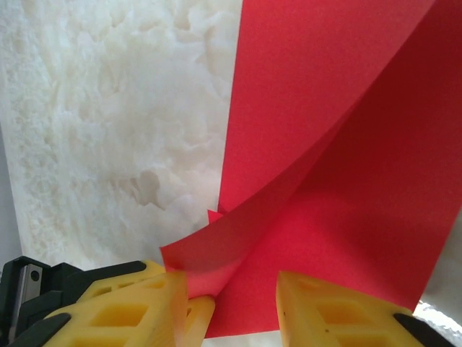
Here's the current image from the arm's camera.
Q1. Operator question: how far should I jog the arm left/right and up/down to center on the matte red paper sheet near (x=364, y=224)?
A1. 45 mm right and 16 mm up, roughly.

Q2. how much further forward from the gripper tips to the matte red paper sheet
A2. About 10 mm, forward only.

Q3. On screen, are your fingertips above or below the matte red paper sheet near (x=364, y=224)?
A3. The fingertips appear below the matte red paper sheet near (x=364, y=224) in the photo.

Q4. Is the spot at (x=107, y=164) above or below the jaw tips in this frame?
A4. In the frame, the spot at (x=107, y=164) is above the jaw tips.

